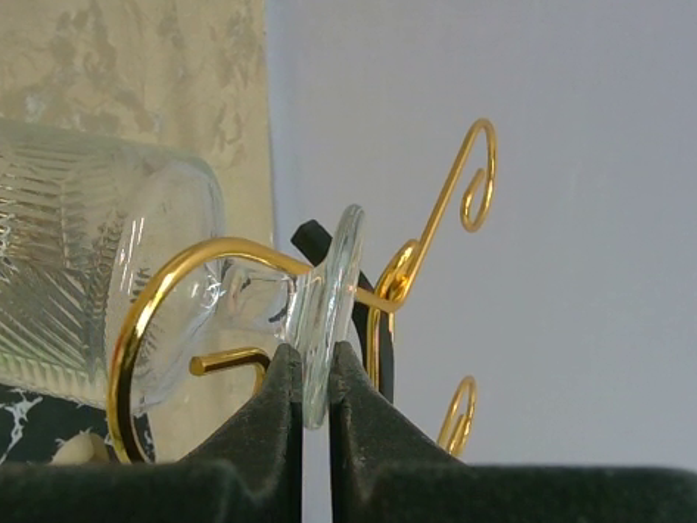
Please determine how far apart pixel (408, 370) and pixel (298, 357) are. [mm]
515
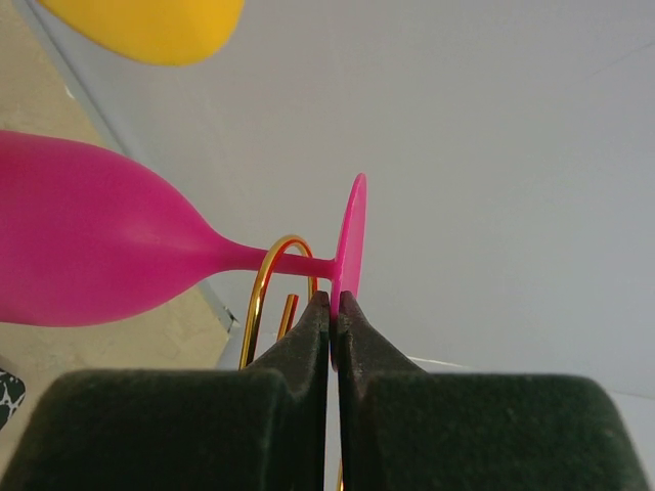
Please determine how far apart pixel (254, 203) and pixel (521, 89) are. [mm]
280
